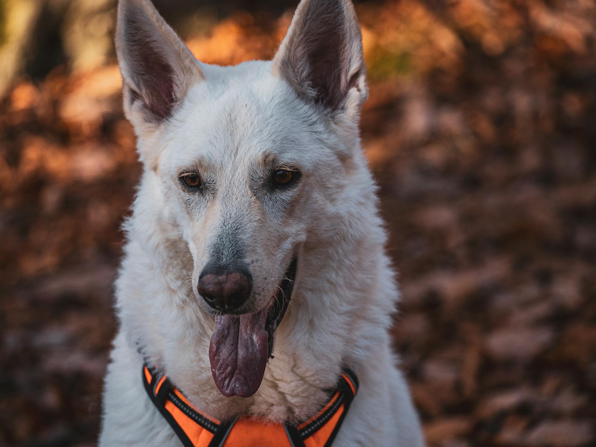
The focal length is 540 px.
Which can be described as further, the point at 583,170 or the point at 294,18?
the point at 583,170

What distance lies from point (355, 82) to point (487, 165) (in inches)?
197

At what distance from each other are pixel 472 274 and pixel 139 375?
13.2 ft

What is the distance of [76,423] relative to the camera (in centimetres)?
426

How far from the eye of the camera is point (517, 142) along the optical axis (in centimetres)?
720

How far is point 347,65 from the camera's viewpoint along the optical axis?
2709 millimetres

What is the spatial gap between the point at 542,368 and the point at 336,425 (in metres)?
2.67

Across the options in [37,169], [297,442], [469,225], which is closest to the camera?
[297,442]

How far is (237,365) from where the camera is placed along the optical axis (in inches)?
91.5

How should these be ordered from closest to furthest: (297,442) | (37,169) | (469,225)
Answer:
(297,442)
(469,225)
(37,169)

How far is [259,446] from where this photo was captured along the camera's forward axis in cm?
240

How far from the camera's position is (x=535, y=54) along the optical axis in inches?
307

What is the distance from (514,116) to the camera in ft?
24.1

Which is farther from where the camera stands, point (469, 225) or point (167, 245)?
point (469, 225)

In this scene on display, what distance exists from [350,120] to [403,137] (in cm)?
524

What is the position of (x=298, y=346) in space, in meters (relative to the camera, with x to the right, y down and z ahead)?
(0.00, 0.58, 2.57)

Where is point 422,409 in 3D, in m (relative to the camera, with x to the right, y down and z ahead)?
(1.00, 1.50, 4.37)

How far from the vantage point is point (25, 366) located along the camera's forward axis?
491 cm

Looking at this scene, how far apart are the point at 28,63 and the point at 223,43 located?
318 centimetres

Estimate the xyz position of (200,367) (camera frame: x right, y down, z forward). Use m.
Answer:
(-0.45, 0.66, 2.49)

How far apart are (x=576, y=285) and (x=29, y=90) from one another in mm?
8241

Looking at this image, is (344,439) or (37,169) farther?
(37,169)

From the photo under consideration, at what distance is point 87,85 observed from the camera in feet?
28.3
